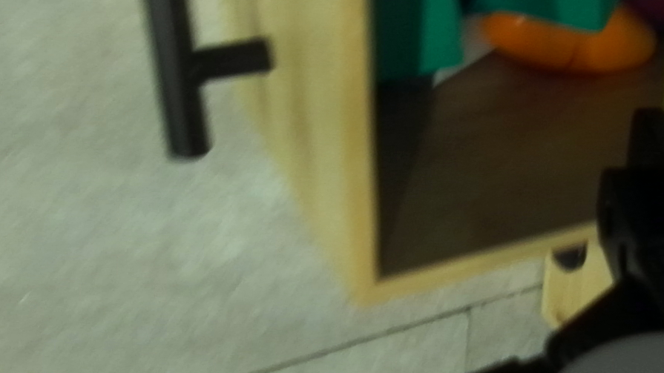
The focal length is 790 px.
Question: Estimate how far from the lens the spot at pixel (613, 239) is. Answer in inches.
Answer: 5.4 inches

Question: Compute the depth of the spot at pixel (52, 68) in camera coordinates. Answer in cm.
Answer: 28.9 centimeters

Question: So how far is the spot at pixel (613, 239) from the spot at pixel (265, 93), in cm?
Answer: 13.5 centimeters

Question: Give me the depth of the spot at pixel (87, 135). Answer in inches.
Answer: 12.0 inches

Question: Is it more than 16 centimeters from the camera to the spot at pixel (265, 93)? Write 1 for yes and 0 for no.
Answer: 1

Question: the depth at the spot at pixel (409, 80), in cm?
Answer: 28.3 centimeters

